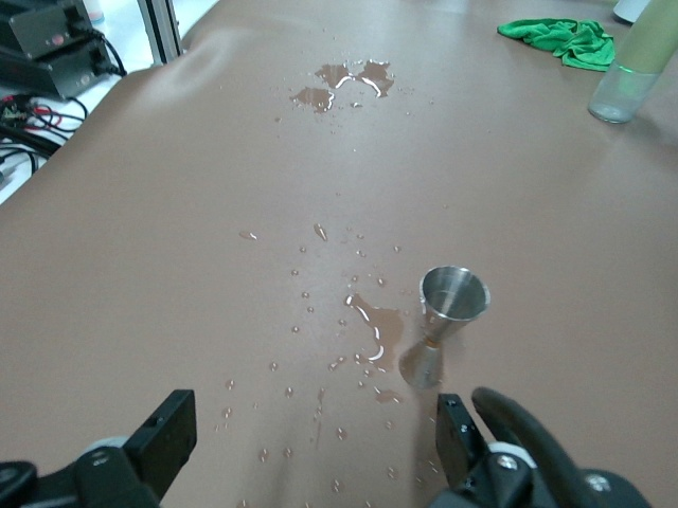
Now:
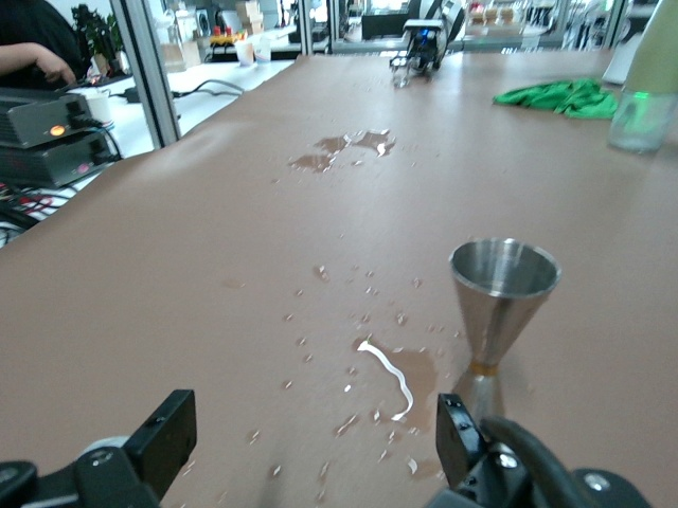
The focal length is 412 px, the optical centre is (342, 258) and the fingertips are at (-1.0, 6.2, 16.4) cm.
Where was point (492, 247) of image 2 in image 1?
[452, 273]
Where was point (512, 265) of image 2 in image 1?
[463, 285]
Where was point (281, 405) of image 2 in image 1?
[290, 344]
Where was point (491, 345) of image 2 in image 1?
[438, 333]
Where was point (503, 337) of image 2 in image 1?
[447, 332]
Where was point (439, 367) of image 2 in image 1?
[405, 324]
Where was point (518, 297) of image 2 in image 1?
[458, 321]
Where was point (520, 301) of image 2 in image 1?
[459, 323]
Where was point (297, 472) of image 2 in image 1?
[301, 392]
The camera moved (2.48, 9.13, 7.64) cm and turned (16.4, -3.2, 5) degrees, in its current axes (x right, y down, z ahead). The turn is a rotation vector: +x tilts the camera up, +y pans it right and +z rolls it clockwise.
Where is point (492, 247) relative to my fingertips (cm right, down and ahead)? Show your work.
In image 1: (452, 273)
Lens distortion: small
With the camera's turn undone = (452, 273) rotated by (-16.4, 3.2, -5) degrees = (490, 385)
Shift in y = 385 - 247 = 138 px
Pixels from centre = 385 - 258 = 127 px
Depth = (focal length * move down - pixels from centre * move ahead) / shift = (412 * 9.13 - 127 * 7.64) / 138 = (3761.56 - 970.28) / 138 = 2791.28 / 138 = 20.2 cm
Right of the camera = (x - centre x) * depth / focal length = (492 - 342) * 20.2 / 412 = 7.4 cm
Down from the camera = (y - centre y) * depth / focal length = (247 - 258) * 20.2 / 412 = -0.5 cm
Offset = (right, down, depth) - fingertips = (7.4, -0.5, 20.2) - (-1.0, 6.2, 16.4) = (8.4, -6.7, 3.8) cm
Between the fingers? no
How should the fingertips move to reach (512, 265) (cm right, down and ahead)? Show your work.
In image 1: (463, 285)
Lens distortion: small
With the camera's turn undone = (463, 285) rotated by (-16.4, 3.2, -5) degrees = (504, 398)
Shift in y = 398 - 265 = 133 px
Pixels from centre = 398 - 258 = 140 px
Depth = (focal length * move down - pixels from centre * move ahead) / shift = (412 * 9.13 - 140 * 7.64) / 133 = (3761.56 - 1069.6) / 133 = 2691.96 / 133 = 20.2 cm
Right of the camera = (x - centre x) * depth / focal length = (512 - 342) * 20.2 / 412 = 8.3 cm
Down from the camera = (y - centre y) * depth / focal length = (265 - 258) * 20.2 / 412 = 0.3 cm
Offset = (right, down, depth) - fingertips = (8.3, 0.3, 20.2) - (-1.0, 6.2, 16.4) = (9.3, -5.9, 3.8) cm
Between the fingers? no
